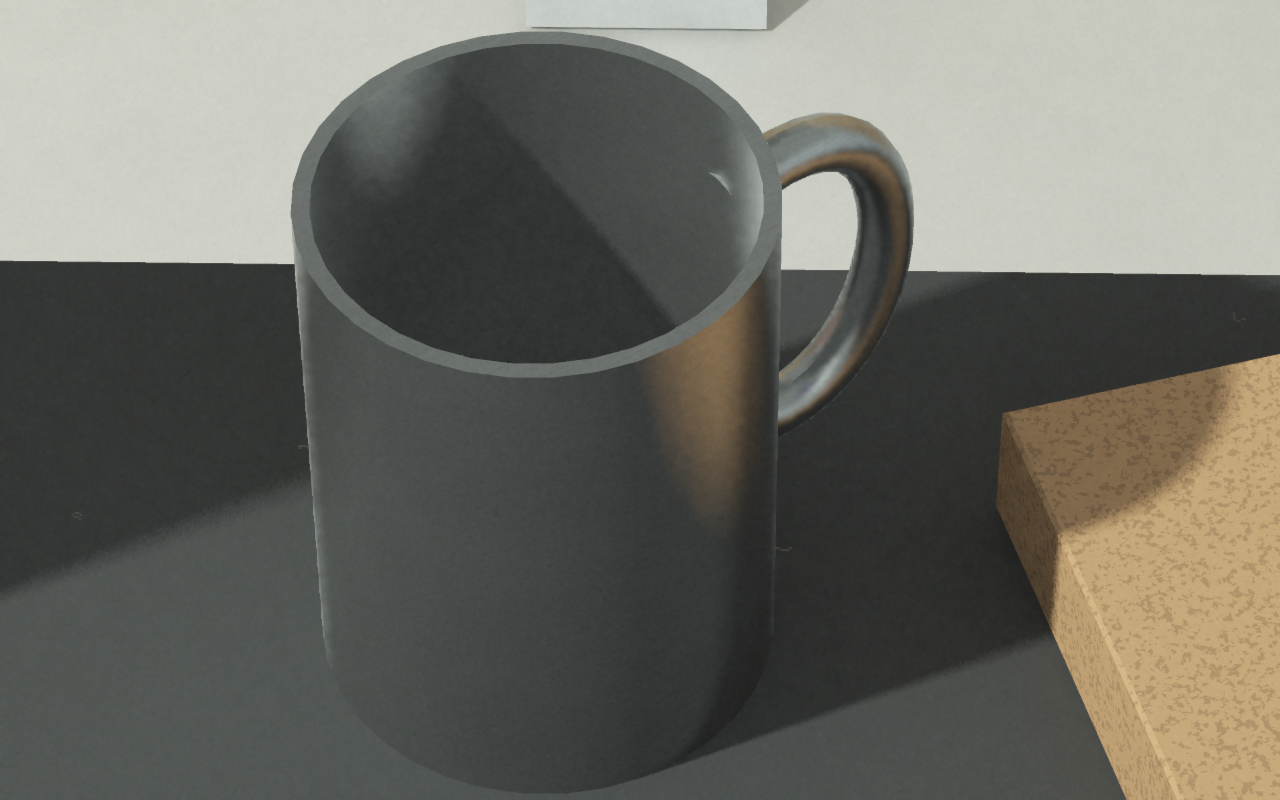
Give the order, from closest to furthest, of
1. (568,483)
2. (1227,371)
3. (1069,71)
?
1. (568,483)
2. (1227,371)
3. (1069,71)

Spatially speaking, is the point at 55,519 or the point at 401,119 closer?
the point at 401,119

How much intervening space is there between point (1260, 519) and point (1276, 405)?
1.07 inches

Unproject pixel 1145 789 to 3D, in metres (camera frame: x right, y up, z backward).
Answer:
(0.084, -0.065, -0.865)

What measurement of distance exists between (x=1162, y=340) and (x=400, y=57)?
1.388 metres

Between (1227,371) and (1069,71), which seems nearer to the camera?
(1227,371)

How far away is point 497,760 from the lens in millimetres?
876

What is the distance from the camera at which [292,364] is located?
0.950m

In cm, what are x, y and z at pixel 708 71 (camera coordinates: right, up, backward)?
(3.0, 14.6, -231.1)

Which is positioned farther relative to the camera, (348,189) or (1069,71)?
(1069,71)

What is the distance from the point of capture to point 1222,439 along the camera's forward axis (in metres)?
0.901

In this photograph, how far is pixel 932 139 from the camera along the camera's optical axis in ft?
7.481

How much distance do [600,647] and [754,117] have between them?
144.6 centimetres

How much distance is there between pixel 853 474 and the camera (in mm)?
930

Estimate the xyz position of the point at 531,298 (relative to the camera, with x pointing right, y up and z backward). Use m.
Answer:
(-0.019, 0.018, -0.901)

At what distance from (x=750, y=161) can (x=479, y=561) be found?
7.8 cm

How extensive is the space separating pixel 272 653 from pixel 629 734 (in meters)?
0.070

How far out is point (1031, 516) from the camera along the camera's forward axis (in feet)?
2.957

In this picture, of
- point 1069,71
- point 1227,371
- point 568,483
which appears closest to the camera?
point 568,483

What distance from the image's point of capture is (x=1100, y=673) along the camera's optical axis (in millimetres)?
878

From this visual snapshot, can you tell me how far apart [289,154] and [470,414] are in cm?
147.2

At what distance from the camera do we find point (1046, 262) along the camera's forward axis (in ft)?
7.310

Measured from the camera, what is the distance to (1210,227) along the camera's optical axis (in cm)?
224.2
